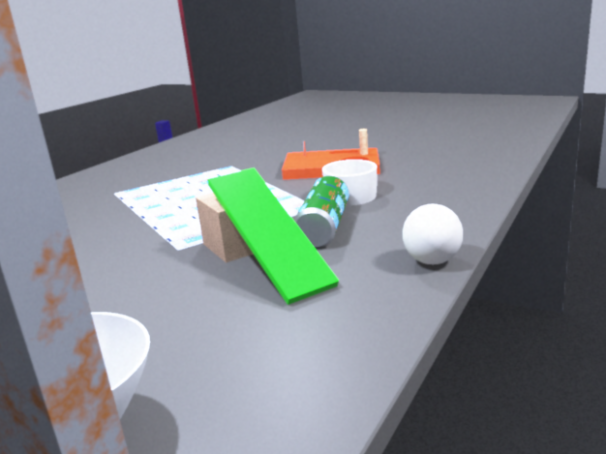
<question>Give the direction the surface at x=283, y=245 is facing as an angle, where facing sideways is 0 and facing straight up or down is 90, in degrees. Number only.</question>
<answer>65</answer>
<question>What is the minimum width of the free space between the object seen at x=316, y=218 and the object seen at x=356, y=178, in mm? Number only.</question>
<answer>16</answer>
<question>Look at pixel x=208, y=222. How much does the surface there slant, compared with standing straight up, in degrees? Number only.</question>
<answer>0</answer>
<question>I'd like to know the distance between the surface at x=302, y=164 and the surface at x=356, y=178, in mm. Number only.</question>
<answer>194</answer>
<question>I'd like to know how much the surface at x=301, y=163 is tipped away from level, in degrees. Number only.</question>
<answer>0</answer>
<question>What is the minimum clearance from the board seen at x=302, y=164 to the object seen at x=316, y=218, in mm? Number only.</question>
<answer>154</answer>
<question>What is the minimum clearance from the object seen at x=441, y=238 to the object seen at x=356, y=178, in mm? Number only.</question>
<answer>178</answer>
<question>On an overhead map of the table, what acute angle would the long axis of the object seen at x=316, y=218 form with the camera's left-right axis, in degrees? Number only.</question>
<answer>78</answer>
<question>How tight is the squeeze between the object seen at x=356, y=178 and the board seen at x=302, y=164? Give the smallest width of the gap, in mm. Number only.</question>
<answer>65</answer>
